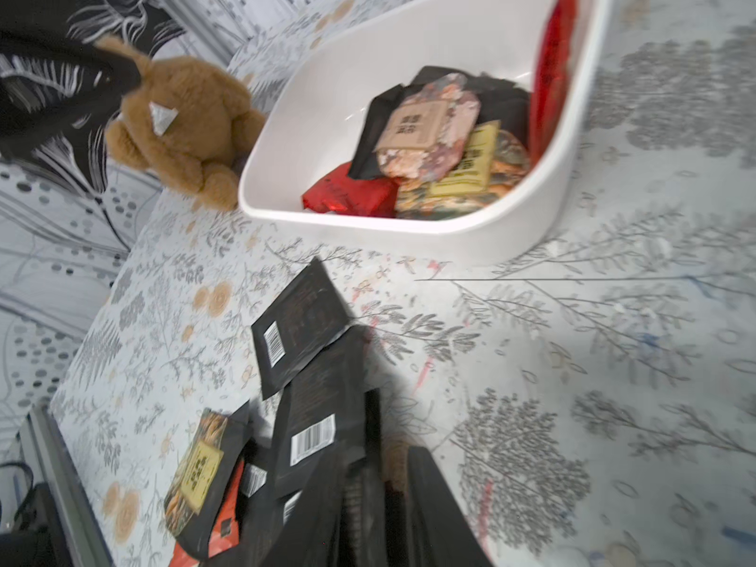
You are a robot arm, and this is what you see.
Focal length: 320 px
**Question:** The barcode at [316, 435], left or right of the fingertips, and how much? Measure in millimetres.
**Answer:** Roughly 34 mm to the left.

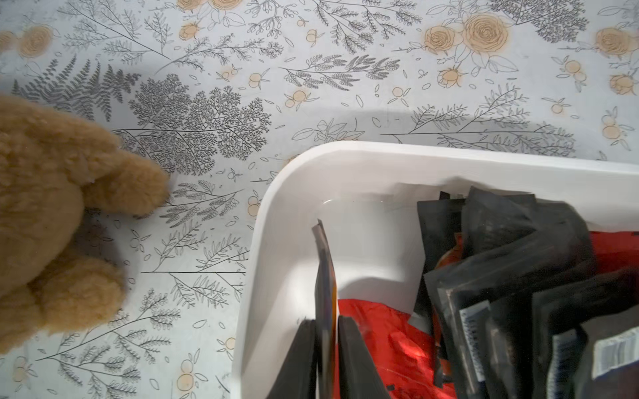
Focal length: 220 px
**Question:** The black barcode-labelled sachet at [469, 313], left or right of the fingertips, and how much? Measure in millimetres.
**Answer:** Roughly 70 mm to the right.

